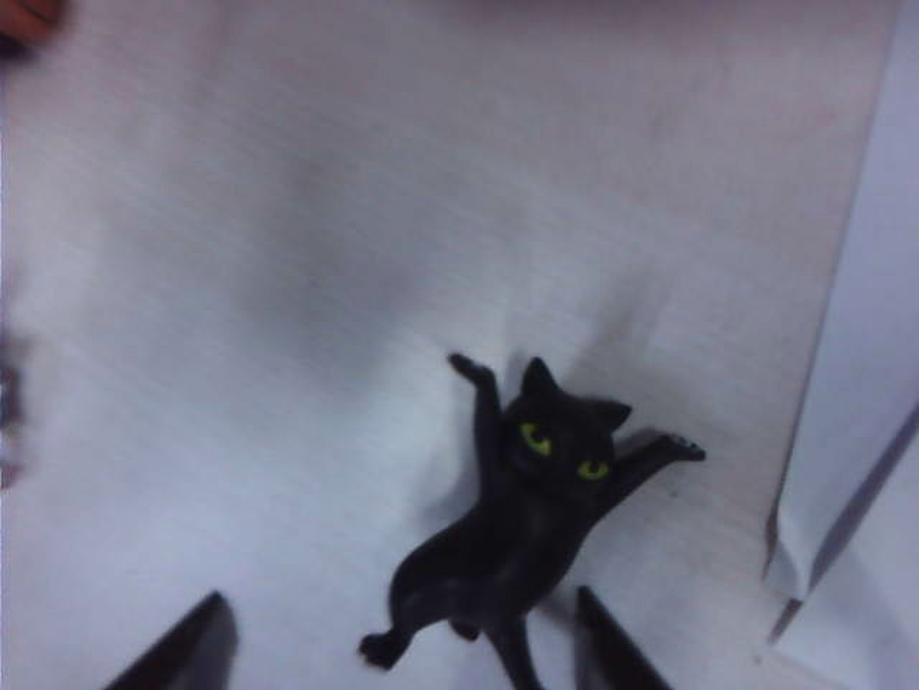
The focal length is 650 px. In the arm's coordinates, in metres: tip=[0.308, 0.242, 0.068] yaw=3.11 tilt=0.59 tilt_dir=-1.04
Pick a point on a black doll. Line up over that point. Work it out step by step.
Black doll: at (553, 475)
Spot straight below the gripper: (438, 566)
Offset right in the image ≈ 0.018 m
Offset up in the image ≈ 0.017 m
Image right, in the arm's axes = (cos(yaw), sin(yaw)) = (cos(3.11), sin(3.11)) = (-1.000, 0.032)
Image up, in the arm's axes = (-sin(yaw), cos(yaw)) = (-0.032, -1.000)
Move = offset right * image right + offset up * image up = 0.018 * (-1.000, 0.032) + 0.017 * (-0.032, -1.000) = (-0.019, -0.016) m
New position = tip + move = (0.308, 0.242) + (-0.019, -0.016) = (0.289, 0.226) m
Distance to move = sqrt((-0.019)^2 + (-0.016)^2) = 0.025 m
Lined up before the move (within 0.02 m)? 0.025 >= 0.02, so no
